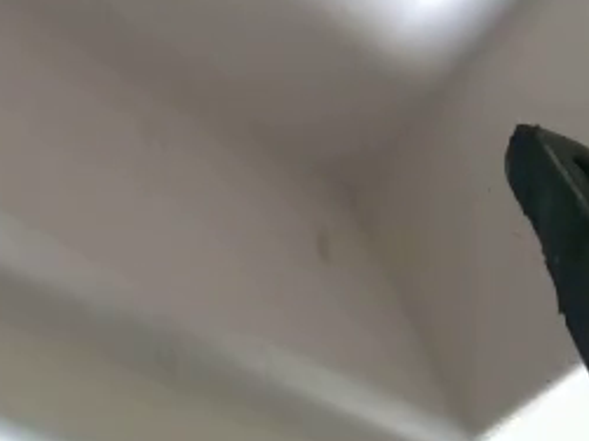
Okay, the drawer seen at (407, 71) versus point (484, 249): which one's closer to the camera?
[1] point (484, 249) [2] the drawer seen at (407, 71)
1
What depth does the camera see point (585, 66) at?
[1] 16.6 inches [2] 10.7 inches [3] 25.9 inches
2
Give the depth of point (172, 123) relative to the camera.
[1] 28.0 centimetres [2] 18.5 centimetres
1
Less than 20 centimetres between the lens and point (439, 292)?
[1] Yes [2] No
2
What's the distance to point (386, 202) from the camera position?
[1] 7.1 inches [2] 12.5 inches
2
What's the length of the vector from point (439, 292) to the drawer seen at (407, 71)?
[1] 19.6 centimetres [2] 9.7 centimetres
2
